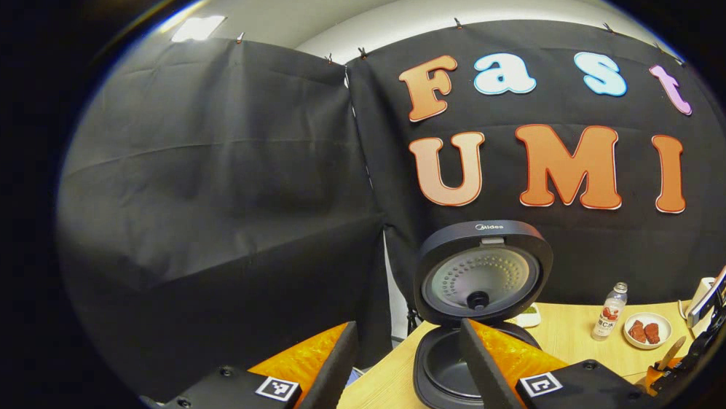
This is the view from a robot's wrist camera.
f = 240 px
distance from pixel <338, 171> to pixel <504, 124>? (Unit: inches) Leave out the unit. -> 27.1
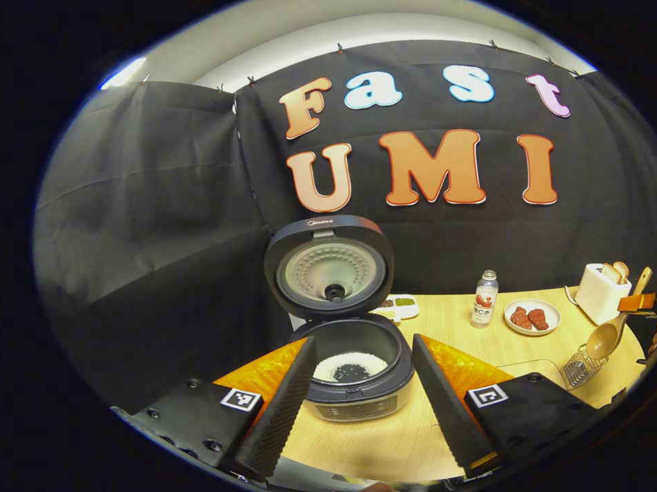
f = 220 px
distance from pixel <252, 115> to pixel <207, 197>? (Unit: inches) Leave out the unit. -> 24.0
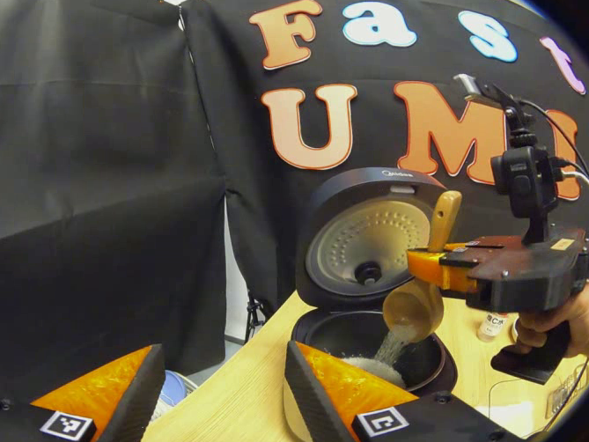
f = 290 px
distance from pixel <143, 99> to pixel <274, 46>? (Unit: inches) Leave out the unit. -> 20.3
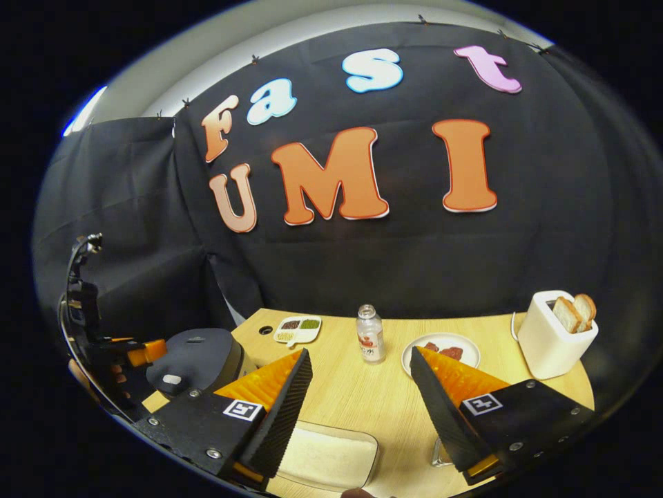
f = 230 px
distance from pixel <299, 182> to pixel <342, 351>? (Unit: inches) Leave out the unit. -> 23.7
